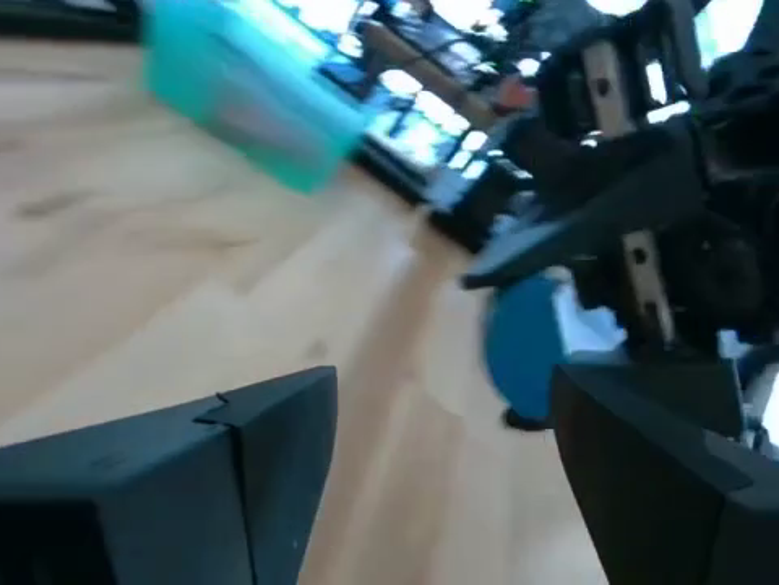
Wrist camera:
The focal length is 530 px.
Q: quick check: the teal bin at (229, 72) left or right of the tool tip
A: Confirmed: left.
Q: distance camera the teal bin
Report lengths in cm.
A: That's 42.8 cm.
